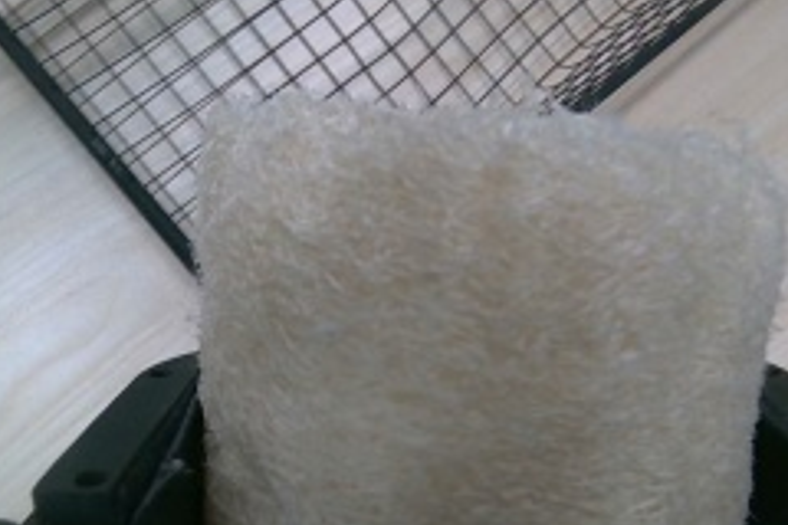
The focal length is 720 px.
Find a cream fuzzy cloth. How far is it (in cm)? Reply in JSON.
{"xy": [490, 273], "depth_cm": 6.3}
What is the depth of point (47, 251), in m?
0.24
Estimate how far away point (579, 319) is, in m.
0.06
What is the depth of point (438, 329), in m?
0.07
